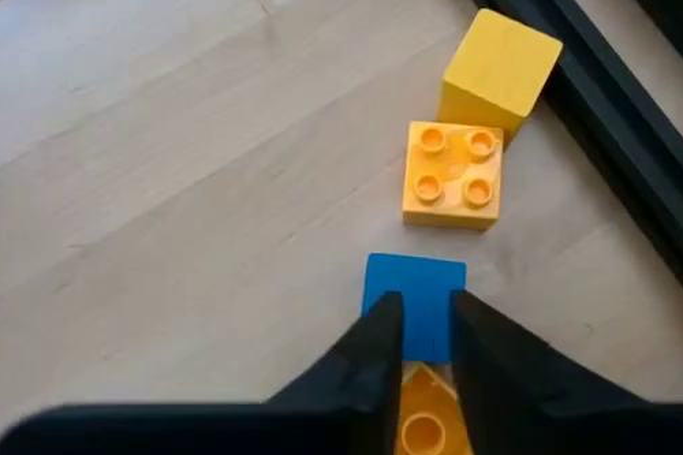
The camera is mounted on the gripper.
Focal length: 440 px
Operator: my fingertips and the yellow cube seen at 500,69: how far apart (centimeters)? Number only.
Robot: 8
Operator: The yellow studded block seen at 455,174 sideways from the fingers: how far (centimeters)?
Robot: right by 1
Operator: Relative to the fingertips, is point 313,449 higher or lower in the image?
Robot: lower
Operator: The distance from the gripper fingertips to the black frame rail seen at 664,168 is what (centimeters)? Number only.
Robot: 10
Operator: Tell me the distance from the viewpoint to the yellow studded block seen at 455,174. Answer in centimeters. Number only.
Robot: 15
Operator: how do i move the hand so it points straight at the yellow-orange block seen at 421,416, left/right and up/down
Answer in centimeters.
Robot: left by 0, then down by 4
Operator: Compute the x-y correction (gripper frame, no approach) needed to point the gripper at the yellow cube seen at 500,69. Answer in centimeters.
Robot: right by 2, then up by 6
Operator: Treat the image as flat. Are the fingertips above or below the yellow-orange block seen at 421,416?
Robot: above
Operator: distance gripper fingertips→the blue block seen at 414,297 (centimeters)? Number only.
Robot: 2
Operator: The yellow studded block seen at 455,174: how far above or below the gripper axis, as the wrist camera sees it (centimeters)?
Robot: up by 2
